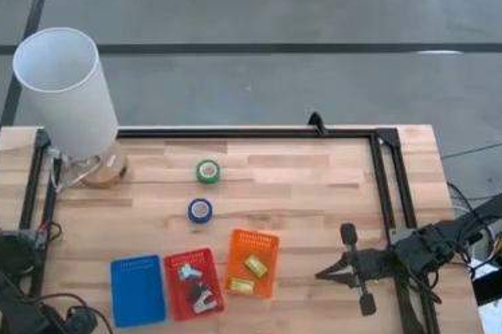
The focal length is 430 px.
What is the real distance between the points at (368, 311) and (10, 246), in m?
0.732
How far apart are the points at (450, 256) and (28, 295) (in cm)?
79.3
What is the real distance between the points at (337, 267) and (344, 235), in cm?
6.8
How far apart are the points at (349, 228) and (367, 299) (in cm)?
14.6
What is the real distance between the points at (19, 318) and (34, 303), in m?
0.032
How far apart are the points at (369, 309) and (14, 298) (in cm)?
65.1
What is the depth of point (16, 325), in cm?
71.5
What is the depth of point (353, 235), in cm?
88.7
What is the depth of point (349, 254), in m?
0.883
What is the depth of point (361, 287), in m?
0.872
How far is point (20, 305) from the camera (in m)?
0.715
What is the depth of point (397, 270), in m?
0.852
